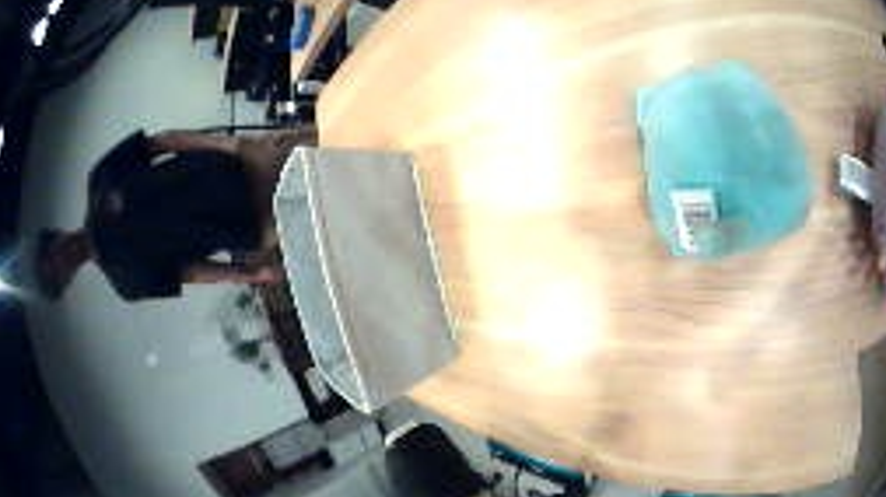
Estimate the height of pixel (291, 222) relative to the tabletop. Relative to the tabletop, the height of pixel (291, 222) is 13.5 centimeters.
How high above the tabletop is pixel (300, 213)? Measured up from the tabletop, pixel (300, 213) is at 11.6 centimeters.
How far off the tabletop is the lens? The lens's height over the tabletop is 24.8 centimeters.
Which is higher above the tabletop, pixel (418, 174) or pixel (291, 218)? The one that's higher is pixel (291, 218).
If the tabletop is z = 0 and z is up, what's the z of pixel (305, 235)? Pixel (305, 235) is 11.5 centimeters above the tabletop.
